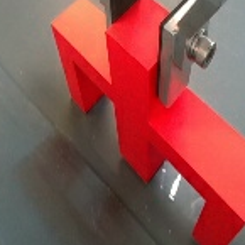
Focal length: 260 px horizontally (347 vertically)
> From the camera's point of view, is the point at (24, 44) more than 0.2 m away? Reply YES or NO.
YES
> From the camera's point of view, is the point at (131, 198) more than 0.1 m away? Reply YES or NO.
YES
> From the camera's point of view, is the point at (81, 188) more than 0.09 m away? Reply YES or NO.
YES
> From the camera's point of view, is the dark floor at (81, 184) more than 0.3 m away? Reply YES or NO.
NO
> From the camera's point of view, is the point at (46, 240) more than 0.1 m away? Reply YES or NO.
YES
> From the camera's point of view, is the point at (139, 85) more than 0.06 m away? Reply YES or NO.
YES
